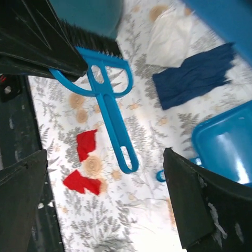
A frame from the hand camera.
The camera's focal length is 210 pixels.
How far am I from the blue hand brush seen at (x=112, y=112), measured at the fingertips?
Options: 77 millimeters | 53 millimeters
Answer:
53 millimeters
